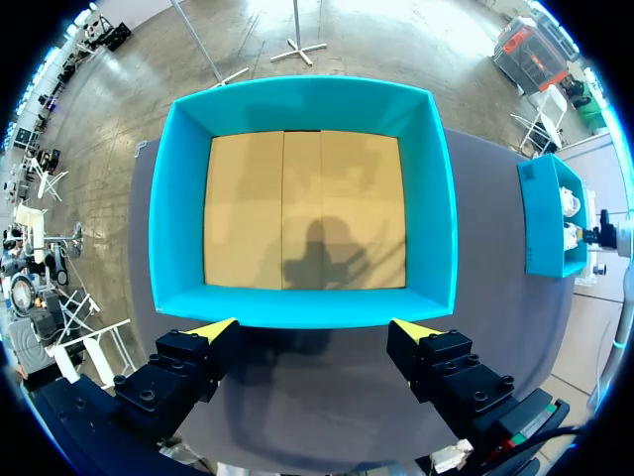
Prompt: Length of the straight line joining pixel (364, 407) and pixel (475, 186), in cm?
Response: Roughly 53.5 cm in a straight line.

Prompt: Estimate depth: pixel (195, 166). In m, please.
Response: Its depth is about 0.296 m.

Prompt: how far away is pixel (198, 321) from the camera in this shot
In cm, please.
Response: 34.1 cm or so.

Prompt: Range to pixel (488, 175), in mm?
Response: 346 mm, roughly.

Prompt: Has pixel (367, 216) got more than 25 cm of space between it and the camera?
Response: Yep

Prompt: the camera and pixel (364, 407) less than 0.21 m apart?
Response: Nope

